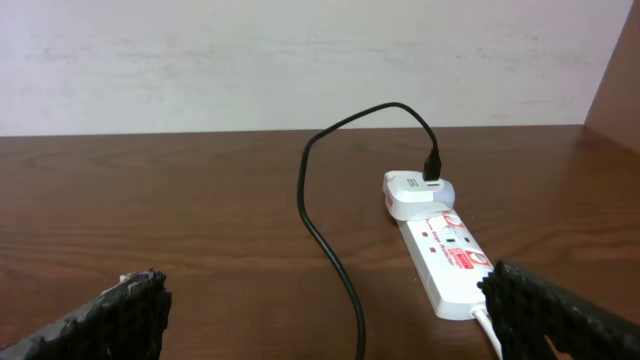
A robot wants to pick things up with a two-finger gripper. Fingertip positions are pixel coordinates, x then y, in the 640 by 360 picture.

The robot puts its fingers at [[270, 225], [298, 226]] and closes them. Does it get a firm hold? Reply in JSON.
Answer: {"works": false, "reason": "finger_hits_object"}

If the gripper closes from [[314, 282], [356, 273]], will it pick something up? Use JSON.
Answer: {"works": false, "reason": "off_balance"}

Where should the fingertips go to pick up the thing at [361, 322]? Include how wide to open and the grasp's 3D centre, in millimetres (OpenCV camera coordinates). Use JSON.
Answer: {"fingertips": [[287, 217], [315, 213]], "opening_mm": 30, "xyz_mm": [-16, 39, 348]}

